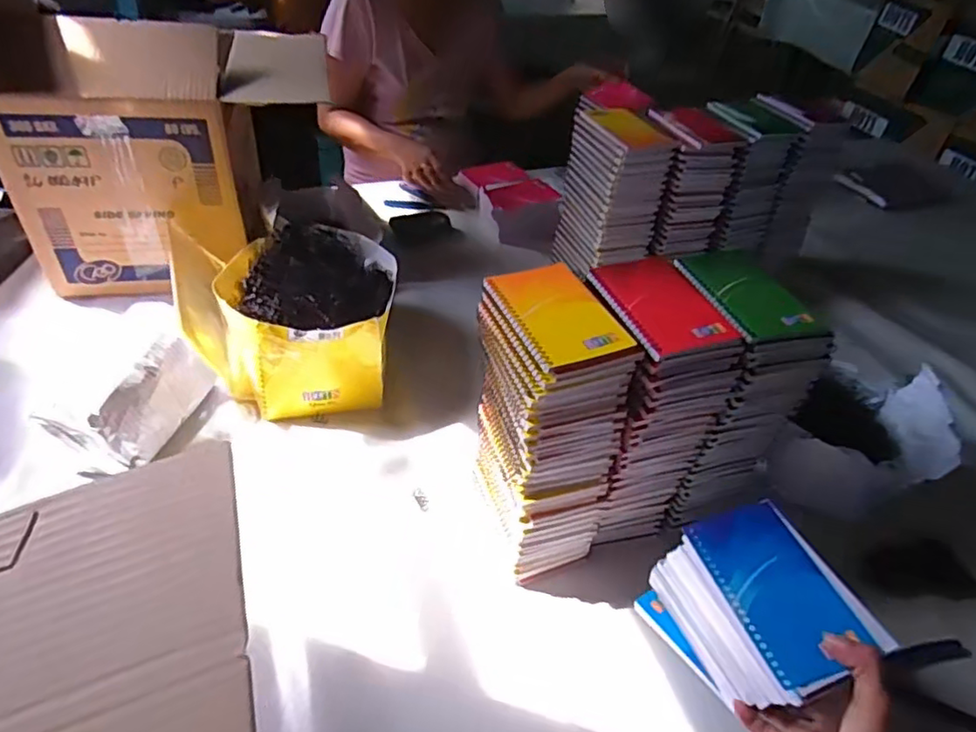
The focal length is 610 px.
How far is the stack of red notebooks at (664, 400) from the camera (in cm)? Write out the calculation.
Edge pixels: (646, 257), (653, 535)
Physical size: about 28.2 cm
Size in pixels = sqrt((653 - 646)^2 + (535 - 257)^2) = 278 px
Distance from the camera = focal length * physical size / size in pixels = 610 * 28.2 / 278 = 61.9 cm
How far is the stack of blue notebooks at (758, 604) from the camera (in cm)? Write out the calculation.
Edge pixels: (699, 521), (807, 702)
Physical size: about 17.0 cm
Size in pixels = sqrt((807 - 699)^2 + (702 - 521)^2) = 211 px
Distance from the camera = focal length * physical size / size in pixels = 610 * 17.0 / 211 = 49.1 cm
